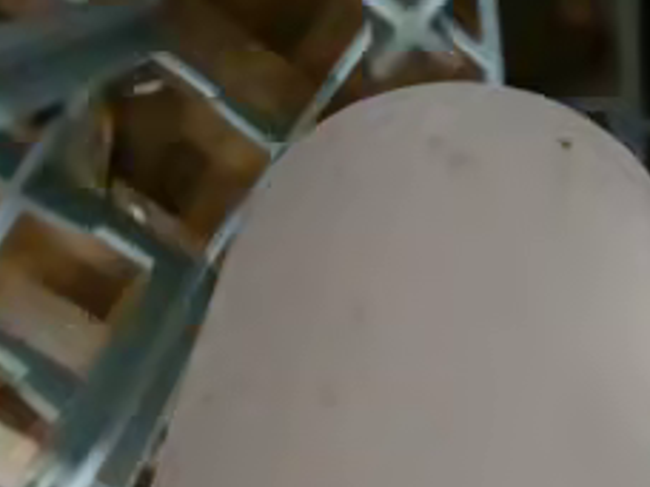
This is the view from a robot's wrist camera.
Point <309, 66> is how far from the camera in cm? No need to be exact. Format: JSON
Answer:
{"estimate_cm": 20}
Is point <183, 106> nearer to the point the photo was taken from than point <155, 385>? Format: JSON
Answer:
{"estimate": false}
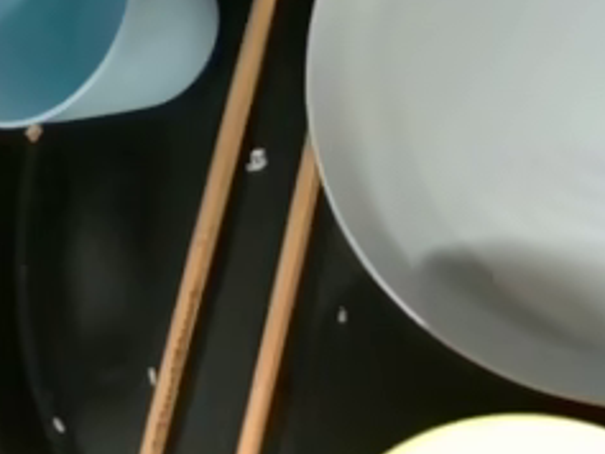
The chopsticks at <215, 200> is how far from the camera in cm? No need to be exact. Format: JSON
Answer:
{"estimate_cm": 28}
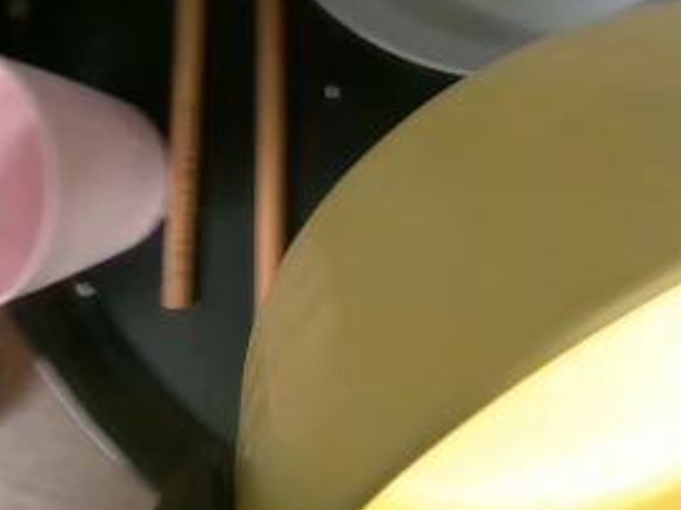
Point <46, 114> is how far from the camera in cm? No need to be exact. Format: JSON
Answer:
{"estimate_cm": 21}
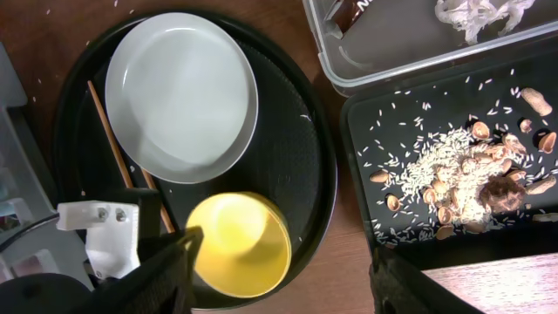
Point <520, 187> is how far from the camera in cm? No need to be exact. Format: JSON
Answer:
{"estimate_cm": 28}
